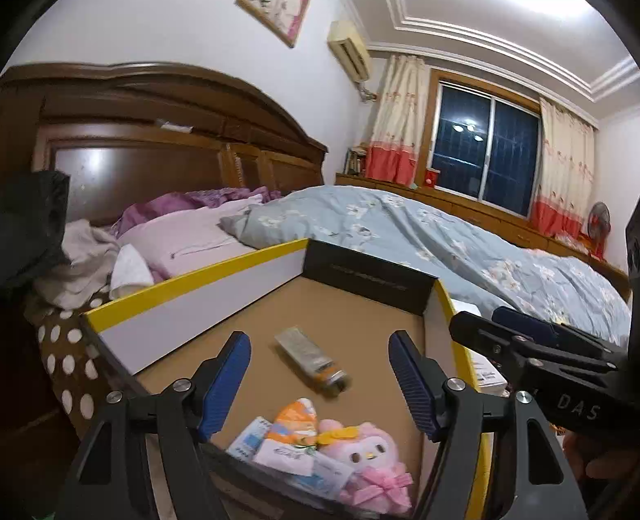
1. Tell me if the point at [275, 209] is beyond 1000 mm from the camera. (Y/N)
N
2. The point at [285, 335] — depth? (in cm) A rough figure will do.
34 cm
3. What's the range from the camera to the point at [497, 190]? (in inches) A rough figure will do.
92 in
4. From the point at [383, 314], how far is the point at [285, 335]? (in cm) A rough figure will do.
23 cm
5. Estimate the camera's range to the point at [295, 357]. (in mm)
300 mm
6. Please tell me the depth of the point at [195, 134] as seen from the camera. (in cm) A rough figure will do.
77 cm
